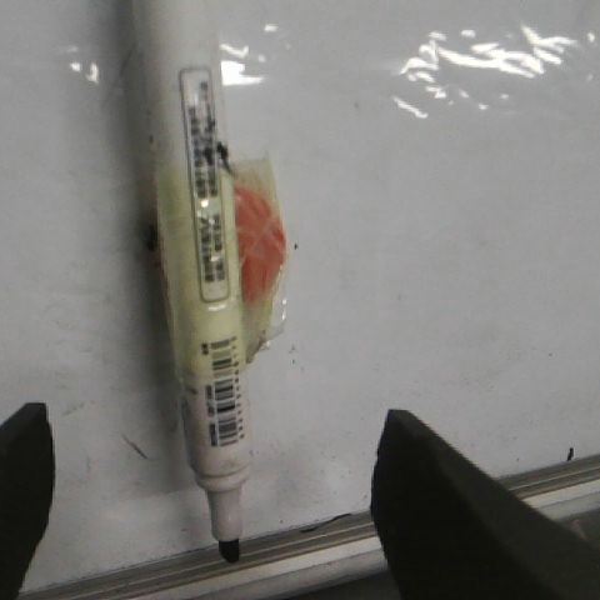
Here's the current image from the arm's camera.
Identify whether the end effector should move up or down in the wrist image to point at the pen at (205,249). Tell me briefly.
Up, toward the pen at (205,249).
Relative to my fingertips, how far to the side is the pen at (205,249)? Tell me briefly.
0.2 cm left.
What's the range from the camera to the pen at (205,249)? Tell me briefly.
Roughly 12.2 cm.
